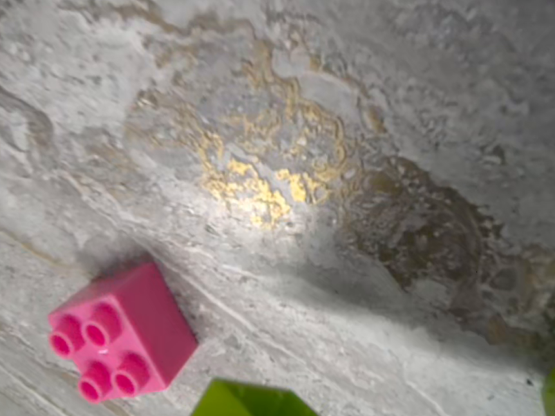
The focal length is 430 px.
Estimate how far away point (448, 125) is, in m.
0.092
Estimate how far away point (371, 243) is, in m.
0.108
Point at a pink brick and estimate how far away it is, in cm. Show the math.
Pixel: (123, 333)
Opposite edges: (75, 364), (178, 309)
Span in the image = √((178 - 75)² + (364 - 309)²) = 117 px
Real span ≈ 3.6 cm
Distance = focal length · real span / span in the image = 430 · 3.6 / 117 = 13.2 cm
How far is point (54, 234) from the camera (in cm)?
14.6
